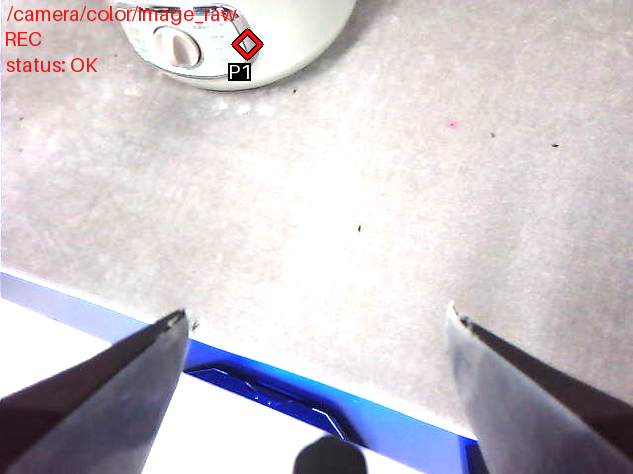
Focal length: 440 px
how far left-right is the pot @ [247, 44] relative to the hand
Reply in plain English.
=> The arm's lateral step to align the jaws with the pot @ [247, 44] is 62 mm to the left.
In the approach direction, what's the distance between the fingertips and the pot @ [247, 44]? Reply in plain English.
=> The pot @ [247, 44] lies ahead of the gripper tips, along the gripper axis, by 286 mm.
